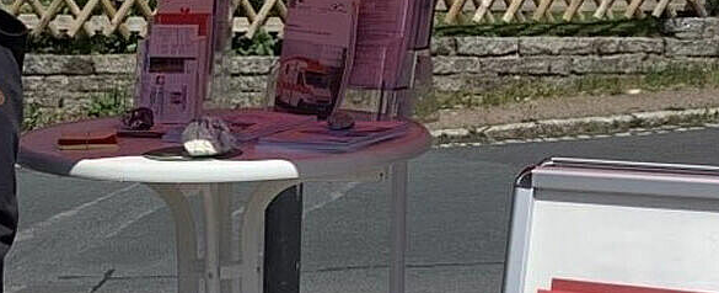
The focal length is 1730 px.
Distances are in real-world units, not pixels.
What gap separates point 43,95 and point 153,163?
8.74 m

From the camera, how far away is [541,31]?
42.0 feet

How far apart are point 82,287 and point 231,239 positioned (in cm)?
367

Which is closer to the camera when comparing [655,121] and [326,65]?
[326,65]

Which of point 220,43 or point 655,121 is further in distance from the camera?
point 655,121

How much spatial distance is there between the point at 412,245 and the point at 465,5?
5.42 m

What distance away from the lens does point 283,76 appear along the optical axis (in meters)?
3.86

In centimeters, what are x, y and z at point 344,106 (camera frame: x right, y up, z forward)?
(-3, 9, 372)

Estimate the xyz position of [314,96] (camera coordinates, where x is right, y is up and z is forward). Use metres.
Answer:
(-0.10, 0.11, 3.74)

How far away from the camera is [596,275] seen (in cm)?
293

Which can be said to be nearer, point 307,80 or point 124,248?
point 307,80

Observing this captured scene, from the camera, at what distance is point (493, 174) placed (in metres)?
9.72

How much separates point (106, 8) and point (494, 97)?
2.82m

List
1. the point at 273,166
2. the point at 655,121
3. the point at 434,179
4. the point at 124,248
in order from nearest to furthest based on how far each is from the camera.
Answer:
the point at 273,166 < the point at 124,248 < the point at 434,179 < the point at 655,121

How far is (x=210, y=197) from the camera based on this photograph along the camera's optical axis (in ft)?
11.2

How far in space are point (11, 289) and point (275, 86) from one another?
3.48 meters

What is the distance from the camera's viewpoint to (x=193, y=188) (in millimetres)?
3329

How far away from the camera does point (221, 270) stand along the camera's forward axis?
11.6ft

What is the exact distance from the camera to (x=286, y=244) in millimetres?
4015

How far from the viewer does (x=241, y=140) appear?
136 inches

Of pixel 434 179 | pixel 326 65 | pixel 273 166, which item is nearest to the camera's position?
pixel 273 166

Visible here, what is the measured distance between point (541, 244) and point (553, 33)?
989cm

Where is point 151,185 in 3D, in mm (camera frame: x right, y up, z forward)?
(-387, -73, 3219)
